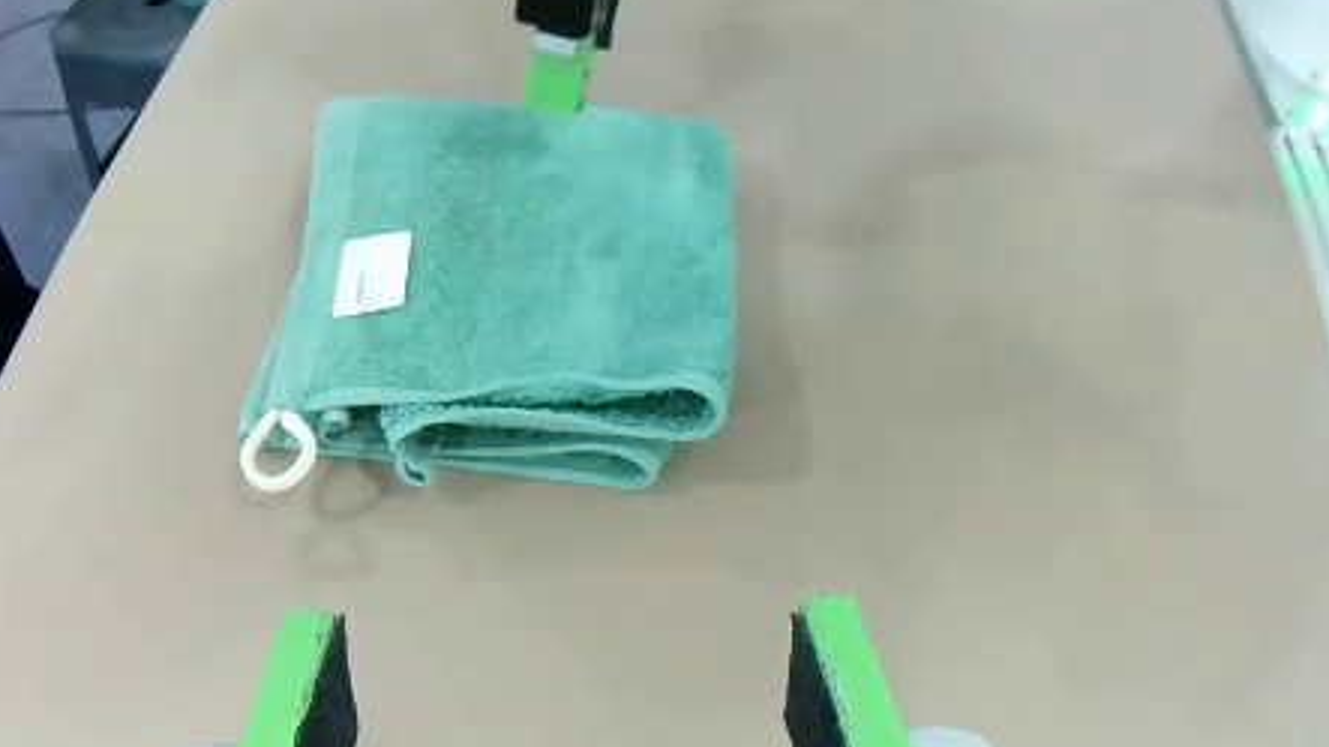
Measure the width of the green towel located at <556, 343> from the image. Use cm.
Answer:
Approximately 17.3 centimetres.
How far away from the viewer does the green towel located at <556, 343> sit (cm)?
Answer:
The depth is 39.8 centimetres.
